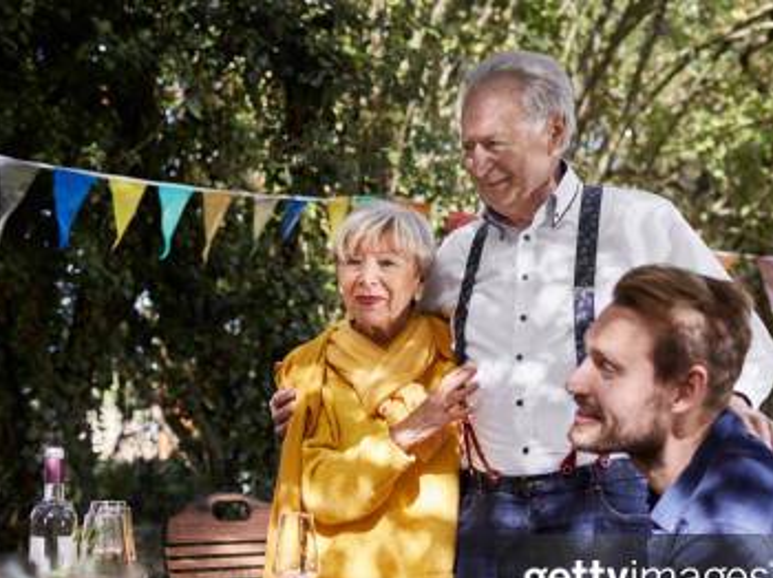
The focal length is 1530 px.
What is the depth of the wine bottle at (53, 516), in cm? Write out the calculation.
Edge pixels: (56, 445), (50, 571)
True span ≈ 26.0 cm
Apparent span = √((56 - 50)² + (571 - 445)²) = 126 px
Depth = focal length · true span / apparent span = 1530 · 26.0 / 126 = 315.7 cm
